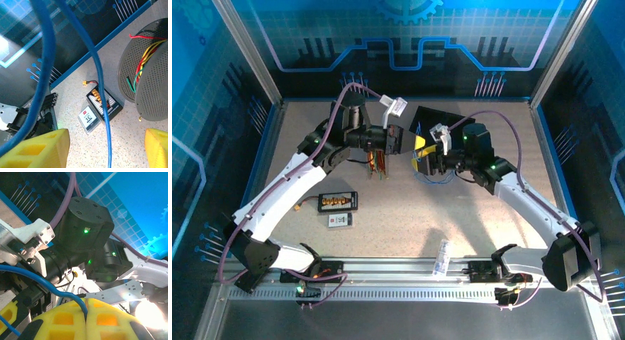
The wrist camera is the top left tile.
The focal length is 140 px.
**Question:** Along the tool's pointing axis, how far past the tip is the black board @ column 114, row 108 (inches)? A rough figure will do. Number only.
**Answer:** 10

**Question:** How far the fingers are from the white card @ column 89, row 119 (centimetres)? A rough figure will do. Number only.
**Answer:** 36

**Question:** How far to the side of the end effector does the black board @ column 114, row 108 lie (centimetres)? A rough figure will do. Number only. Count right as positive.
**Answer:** +3

